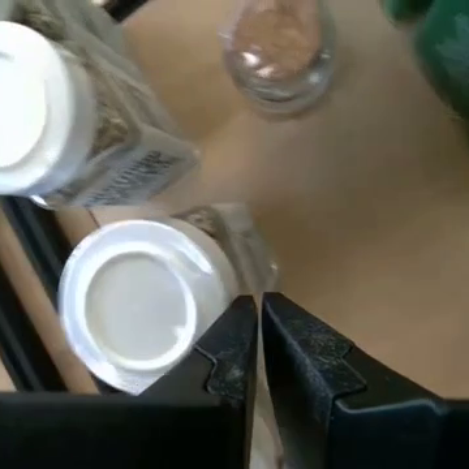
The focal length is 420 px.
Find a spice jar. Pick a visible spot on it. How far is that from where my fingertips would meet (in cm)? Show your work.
Where the fingertips would meet: at (253, 311), depth ≈ 11.0 cm
Spice jar: at (279, 37), depth ≈ 13.8 cm
Ahead = object depth − fingertip depth = 13.8 − 11.0 = 2.8 cm
Right of the fingertips ≈ 1.1 cm
Down from the fingertips ≈ -8.5 cm
Straight-line distance = √(ahead² + right² + down²) = √(2.8² + 1.1² + (-8.5)²) = 9.0 cm
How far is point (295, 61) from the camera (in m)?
0.138
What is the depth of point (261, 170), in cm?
20.0
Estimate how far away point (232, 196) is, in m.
0.205
